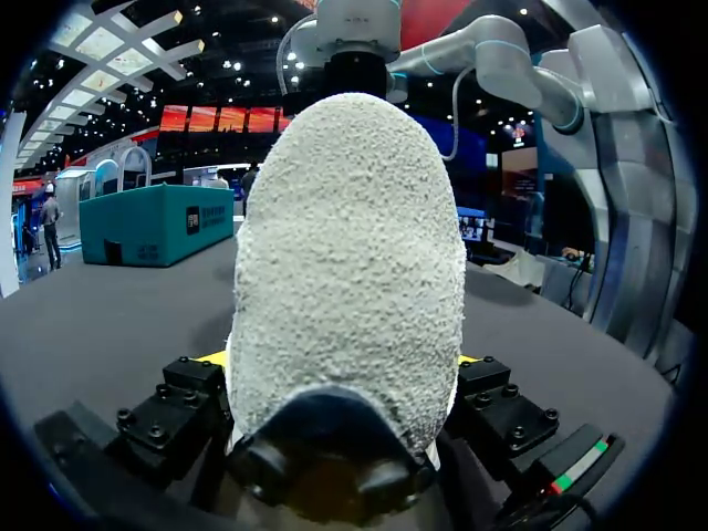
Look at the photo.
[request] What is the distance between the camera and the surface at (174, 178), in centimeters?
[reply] 422.8 centimeters.
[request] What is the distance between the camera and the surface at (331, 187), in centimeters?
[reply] 5.3 centimeters.
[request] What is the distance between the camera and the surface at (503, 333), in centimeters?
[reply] 18.6 centimeters.
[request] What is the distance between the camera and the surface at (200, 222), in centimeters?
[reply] 43.3 centimeters.
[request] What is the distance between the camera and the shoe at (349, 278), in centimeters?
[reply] 5.1 centimeters.
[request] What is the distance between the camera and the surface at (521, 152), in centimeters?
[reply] 338.5 centimeters.
